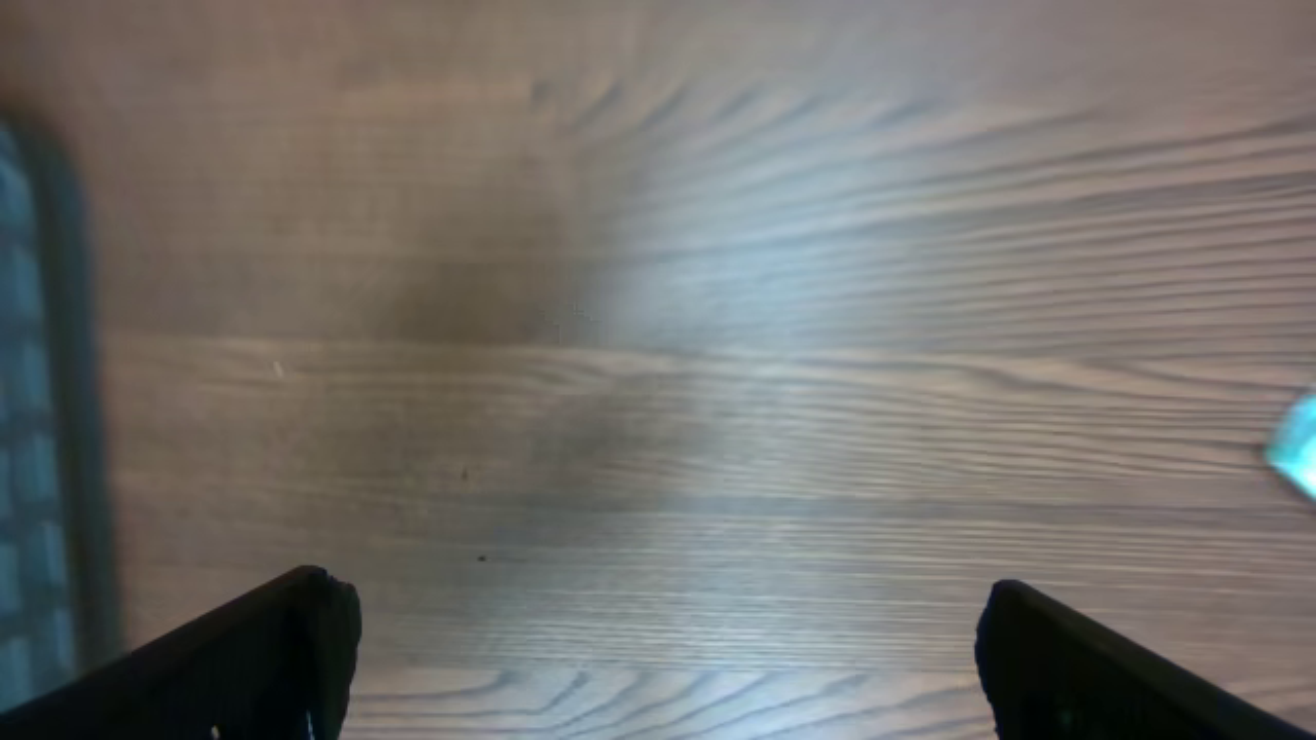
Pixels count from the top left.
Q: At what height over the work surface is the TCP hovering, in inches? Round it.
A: 9 in
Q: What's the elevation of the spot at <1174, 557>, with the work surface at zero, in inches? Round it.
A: 0 in
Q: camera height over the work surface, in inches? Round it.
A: 13 in
